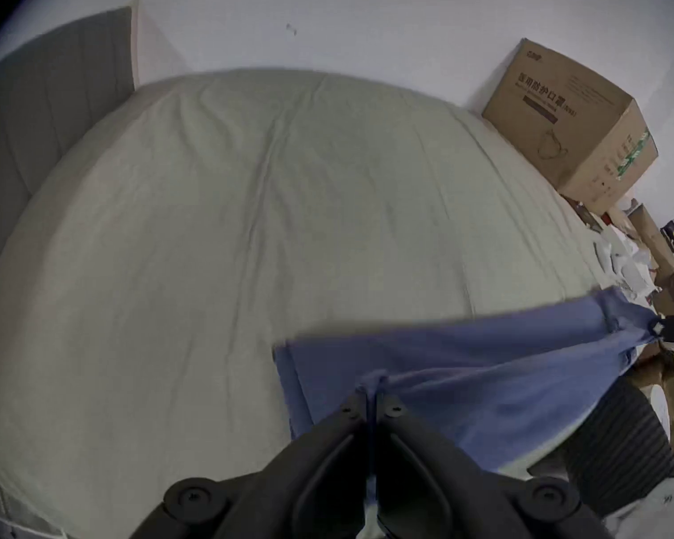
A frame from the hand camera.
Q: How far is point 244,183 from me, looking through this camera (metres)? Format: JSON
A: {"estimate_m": 0.309}
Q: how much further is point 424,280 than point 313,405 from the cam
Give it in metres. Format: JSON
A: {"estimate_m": 0.094}
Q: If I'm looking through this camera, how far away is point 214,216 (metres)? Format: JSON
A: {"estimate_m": 0.268}
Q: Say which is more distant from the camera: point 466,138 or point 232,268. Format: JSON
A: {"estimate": "point 466,138"}
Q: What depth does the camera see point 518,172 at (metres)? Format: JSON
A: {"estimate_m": 0.584}
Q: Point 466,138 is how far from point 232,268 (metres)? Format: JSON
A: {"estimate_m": 0.720}
